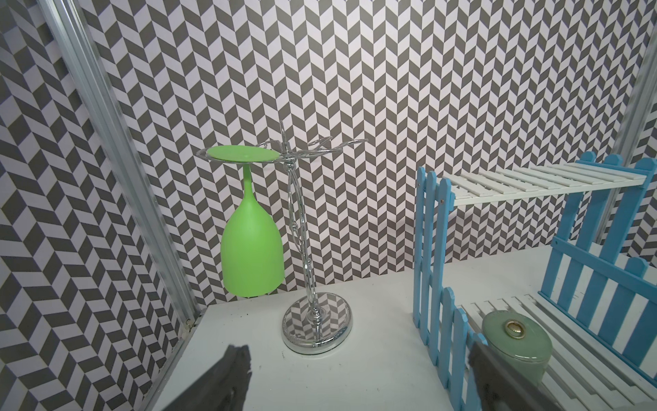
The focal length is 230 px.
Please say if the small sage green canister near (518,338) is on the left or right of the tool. right
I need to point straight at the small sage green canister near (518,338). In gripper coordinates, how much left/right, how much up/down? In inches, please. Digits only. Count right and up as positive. (9.0, -7.2)
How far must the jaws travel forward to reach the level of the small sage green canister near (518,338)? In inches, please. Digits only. 5.8
